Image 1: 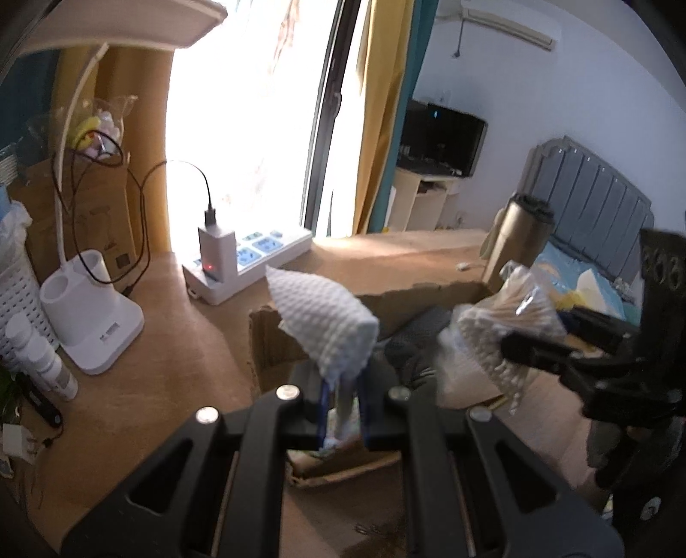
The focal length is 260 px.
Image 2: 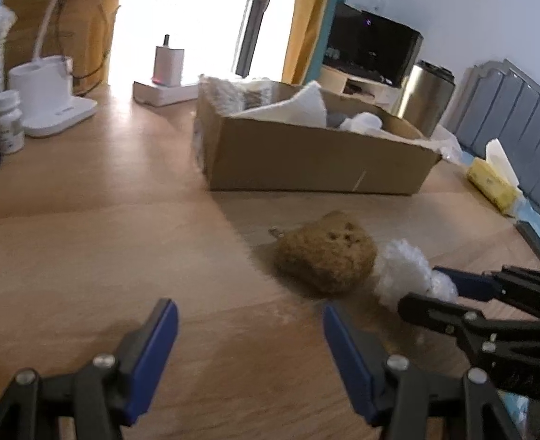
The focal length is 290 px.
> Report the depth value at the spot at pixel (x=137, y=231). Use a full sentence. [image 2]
The spot at pixel (x=137, y=231) is at a depth of 17.4cm.
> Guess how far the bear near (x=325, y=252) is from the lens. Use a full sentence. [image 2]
Measured from the camera, the bear near (x=325, y=252) is 16.8cm away.
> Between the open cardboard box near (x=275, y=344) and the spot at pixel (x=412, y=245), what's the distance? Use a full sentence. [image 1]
Measured point to point, the open cardboard box near (x=275, y=344) and the spot at pixel (x=412, y=245) are 34.7cm apart.
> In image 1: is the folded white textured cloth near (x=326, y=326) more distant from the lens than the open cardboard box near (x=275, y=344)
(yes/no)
no
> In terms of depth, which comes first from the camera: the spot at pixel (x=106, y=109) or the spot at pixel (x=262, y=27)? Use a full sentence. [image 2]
In the depth comparison of the spot at pixel (x=106, y=109) and the spot at pixel (x=262, y=27), the closer one is the spot at pixel (x=106, y=109).
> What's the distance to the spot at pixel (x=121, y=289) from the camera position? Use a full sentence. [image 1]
Seen from the camera, the spot at pixel (x=121, y=289) lies at a depth of 24.1cm.
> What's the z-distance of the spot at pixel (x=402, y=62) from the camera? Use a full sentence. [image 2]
From where the picture was taken, the spot at pixel (x=402, y=62) is about 153.6cm away.
